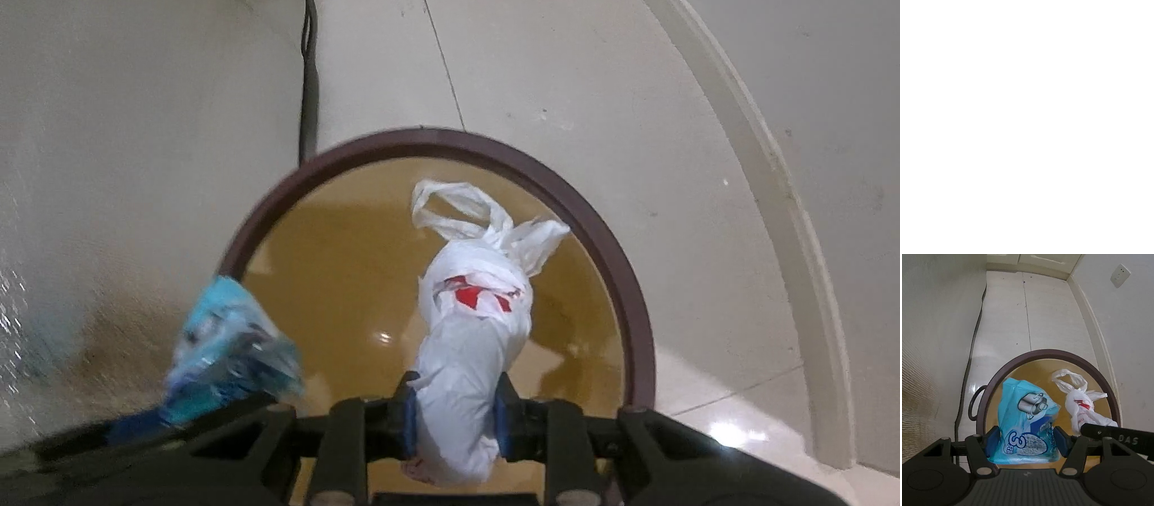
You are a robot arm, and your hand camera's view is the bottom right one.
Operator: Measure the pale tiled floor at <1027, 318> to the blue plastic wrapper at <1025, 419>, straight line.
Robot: The segment joining the pale tiled floor at <1027, 318> and the blue plastic wrapper at <1025, 419> has a length of 56.0 centimetres.
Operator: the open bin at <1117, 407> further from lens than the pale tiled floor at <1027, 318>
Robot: No
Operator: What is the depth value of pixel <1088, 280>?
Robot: Measured from the camera, pixel <1088, 280> is 61.3 centimetres away.
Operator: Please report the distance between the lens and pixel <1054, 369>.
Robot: From where the picture was taken, pixel <1054, 369> is about 25.7 centimetres away.
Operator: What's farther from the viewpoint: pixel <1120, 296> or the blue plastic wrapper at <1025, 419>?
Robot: Comparing how far pixel <1120, 296> and the blue plastic wrapper at <1025, 419> are from the camera, the farther is pixel <1120, 296>.
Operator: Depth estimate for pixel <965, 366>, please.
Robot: From where the picture was taken, pixel <965, 366> is about 40.7 centimetres away.
